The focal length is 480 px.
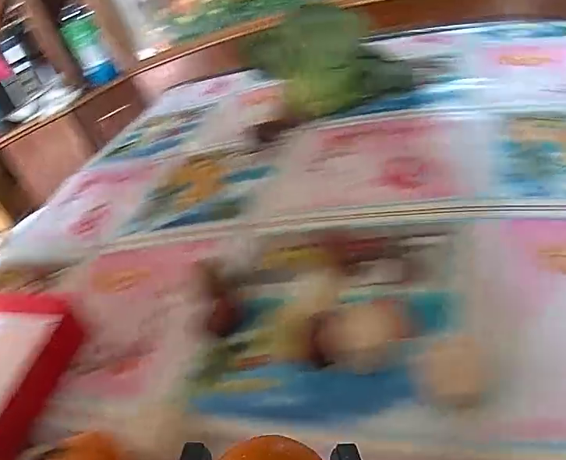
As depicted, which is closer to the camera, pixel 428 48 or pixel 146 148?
pixel 428 48

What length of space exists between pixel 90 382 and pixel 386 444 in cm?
16.2

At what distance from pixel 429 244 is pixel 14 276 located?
342mm

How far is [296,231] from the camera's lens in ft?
0.911

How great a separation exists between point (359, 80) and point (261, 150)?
0.340ft

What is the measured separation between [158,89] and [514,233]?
4.478 ft

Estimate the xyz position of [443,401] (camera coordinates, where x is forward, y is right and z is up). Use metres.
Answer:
(0.157, 0.058, -0.059)

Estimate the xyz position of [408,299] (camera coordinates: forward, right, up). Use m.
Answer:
(0.206, 0.056, -0.029)

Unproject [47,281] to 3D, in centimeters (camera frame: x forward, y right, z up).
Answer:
(35.0, -18.7, -3.5)

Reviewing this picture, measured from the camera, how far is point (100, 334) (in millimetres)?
266

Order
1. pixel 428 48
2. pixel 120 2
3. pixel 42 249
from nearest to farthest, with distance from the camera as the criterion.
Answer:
pixel 42 249 → pixel 428 48 → pixel 120 2

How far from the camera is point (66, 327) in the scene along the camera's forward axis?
25.2 centimetres

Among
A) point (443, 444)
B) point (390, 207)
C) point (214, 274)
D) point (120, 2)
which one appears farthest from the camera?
point (120, 2)

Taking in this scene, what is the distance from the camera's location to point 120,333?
259 millimetres

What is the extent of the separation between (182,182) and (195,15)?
1085 millimetres

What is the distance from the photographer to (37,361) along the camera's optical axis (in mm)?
226

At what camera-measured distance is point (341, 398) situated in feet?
0.572

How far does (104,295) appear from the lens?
29.9cm

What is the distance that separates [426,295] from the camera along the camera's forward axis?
0.204m

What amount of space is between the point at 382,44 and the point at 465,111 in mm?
219

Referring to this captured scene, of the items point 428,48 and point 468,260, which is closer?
point 468,260

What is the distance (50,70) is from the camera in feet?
5.107

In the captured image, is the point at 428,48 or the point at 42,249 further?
the point at 428,48
